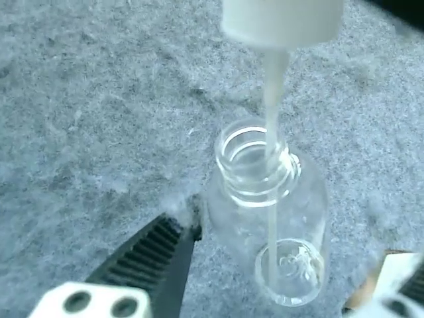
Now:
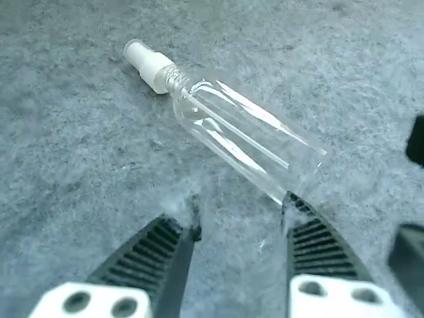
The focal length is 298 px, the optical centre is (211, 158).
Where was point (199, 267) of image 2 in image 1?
[132, 148]
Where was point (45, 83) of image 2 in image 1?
out of view
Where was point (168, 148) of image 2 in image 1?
[100, 42]
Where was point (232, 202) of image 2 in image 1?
[165, 95]
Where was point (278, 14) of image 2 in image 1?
out of view
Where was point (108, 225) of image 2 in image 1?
[40, 110]
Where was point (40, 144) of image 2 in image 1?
out of view
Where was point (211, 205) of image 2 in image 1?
[144, 96]
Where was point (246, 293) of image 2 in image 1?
[174, 169]
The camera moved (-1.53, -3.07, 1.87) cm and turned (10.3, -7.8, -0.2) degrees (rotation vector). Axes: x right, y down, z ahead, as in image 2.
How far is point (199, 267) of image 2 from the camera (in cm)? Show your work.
Match in image 1: (132, 148)
Lens distortion: small
Corrected for the turn = (132, 148) rotated by (-10.3, 7.8, 0.2) degrees = (174, 201)
Disparity in y = 201 - 267 = -66 px
Pixels from centre = 201 - 158 = 43 px
Depth = (focal length * move down - pixels from centre * move ahead) / disparity = (298 * (-3.07) - 43 * 1.87) / (-66) = (-914.86 - 80.41) / (-66) = -995.27 / (-66) = 15.1 cm
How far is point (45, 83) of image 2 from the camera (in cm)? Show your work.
Match in image 1: out of view, so can't triangulate
Depth: about 19.6 cm
